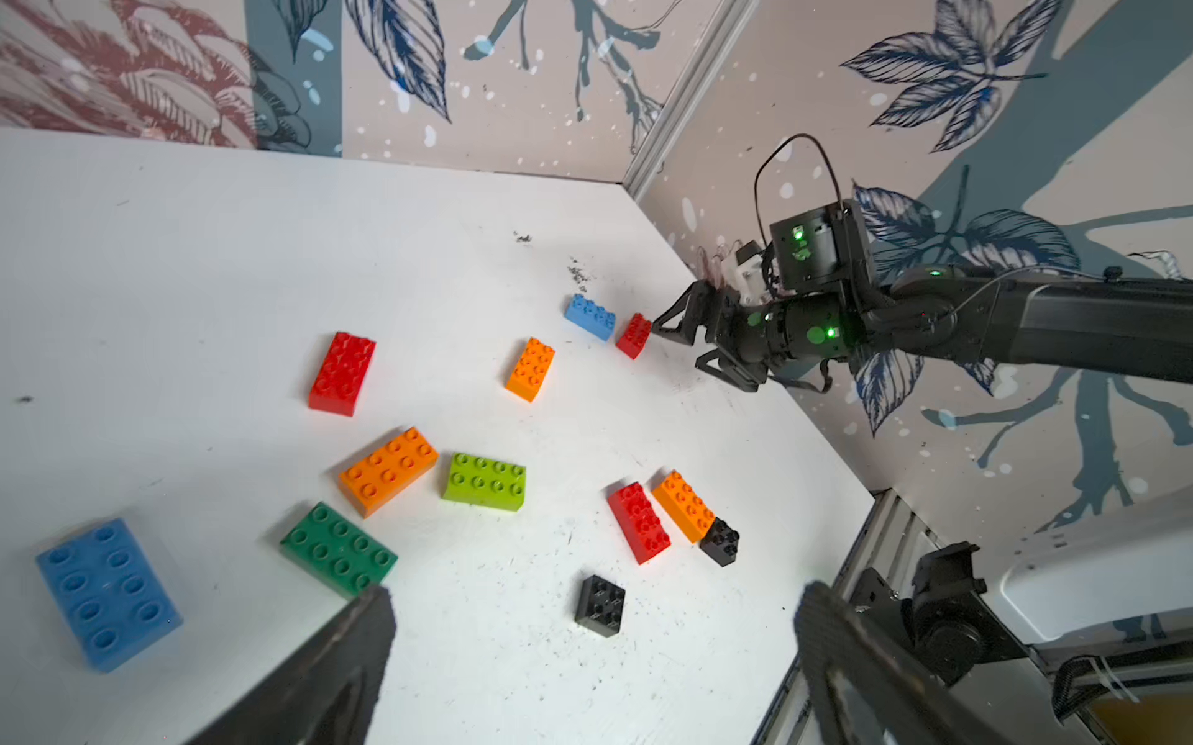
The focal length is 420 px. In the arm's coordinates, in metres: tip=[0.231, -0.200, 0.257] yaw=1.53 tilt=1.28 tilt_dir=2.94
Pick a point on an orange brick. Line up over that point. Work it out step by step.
Orange brick: at (404, 459)
Going straight down, the gripper lands at: (402, 722)
Error right in the picture ≈ -0.047 m
Error up in the picture ≈ 0.143 m
Picture right, in the arm's axes = (cos(yaw), sin(yaw)) = (cos(1.53), sin(1.53)) = (0.041, 0.999)
Picture up, in the arm's axes = (-sin(yaw), cos(yaw)) = (-0.999, 0.041)
Move = error right × picture right + error up × picture up = -0.047 × (0.041, 0.999) + 0.143 × (-0.999, 0.041) = (-0.145, -0.041) m
Target = tip + move = (0.231, -0.200) + (-0.145, -0.041) = (0.086, -0.241) m
Distance to move = √((-0.145)² + (-0.041)²) = 0.151 m
Lined up to begin with (within 0.02 m)? 0.151 ≥ 0.02, so no
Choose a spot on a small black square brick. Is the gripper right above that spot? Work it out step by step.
Small black square brick: at (603, 598)
Going straight down, the gripper lands at: (402, 722)
Error right in the picture ≈ 0.128 m
Error up in the picture ≈ 0.077 m
Picture right, in the arm's axes = (cos(yaw), sin(yaw)) = (cos(1.53), sin(1.53)) = (0.041, 0.999)
Picture up, in the arm's axes = (-sin(yaw), cos(yaw)) = (-0.999, 0.041)
Move = error right × picture right + error up × picture up = 0.128 × (0.041, 0.999) + 0.077 × (-0.999, 0.041) = (-0.072, 0.131) m
Target = tip + move = (0.231, -0.200) + (-0.072, 0.131) = (0.159, -0.069) m
Distance to move = √((-0.072)² + 0.131²) = 0.149 m
Lined up (within 0.02 m)? 0.149 ≥ 0.02, so no
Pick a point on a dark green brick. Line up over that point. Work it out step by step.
Dark green brick: at (333, 549)
Going straight down, the gripper lands at: (402, 722)
Error right in the picture ≈ -0.070 m
Error up in the picture ≈ 0.076 m
Picture right, in the arm's axes = (cos(yaw), sin(yaw)) = (cos(1.53), sin(1.53)) = (0.041, 0.999)
Picture up, in the arm's axes = (-sin(yaw), cos(yaw)) = (-0.999, 0.041)
Move = error right × picture right + error up × picture up = -0.070 × (0.041, 0.999) + 0.076 × (-0.999, 0.041) = (-0.079, -0.067) m
Target = tip + move = (0.231, -0.200) + (-0.079, -0.067) = (0.152, -0.267) m
Distance to move = √((-0.079)² + (-0.067)²) = 0.104 m
Lined up to begin with (within 0.02 m)? 0.104 ≥ 0.02, so no
